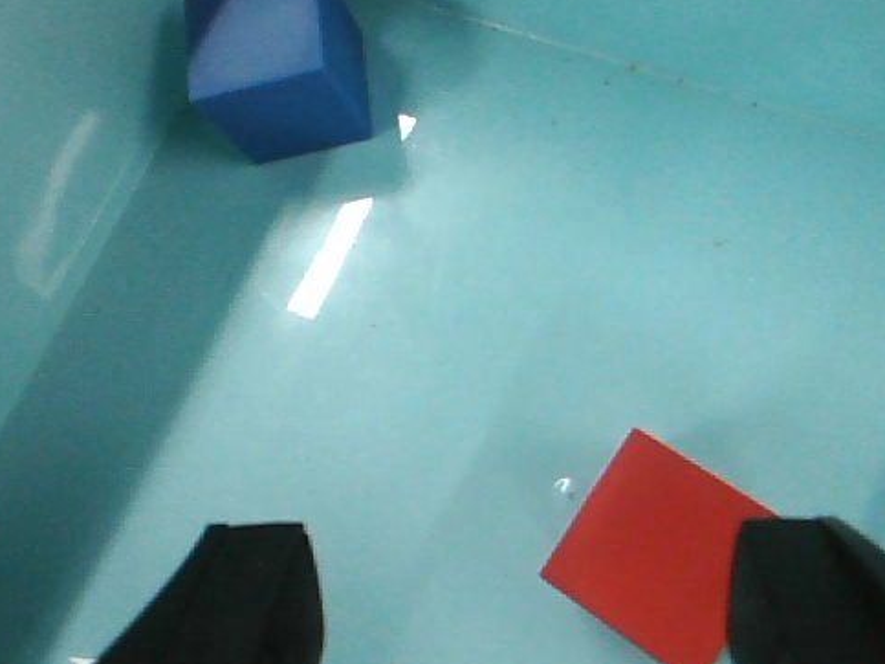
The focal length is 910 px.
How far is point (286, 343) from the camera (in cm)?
24.3
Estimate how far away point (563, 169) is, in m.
0.244
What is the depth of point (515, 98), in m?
0.252
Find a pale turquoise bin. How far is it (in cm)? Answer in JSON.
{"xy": [741, 195], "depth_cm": 23.3}
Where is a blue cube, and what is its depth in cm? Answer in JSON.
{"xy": [277, 55], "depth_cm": 22.2}
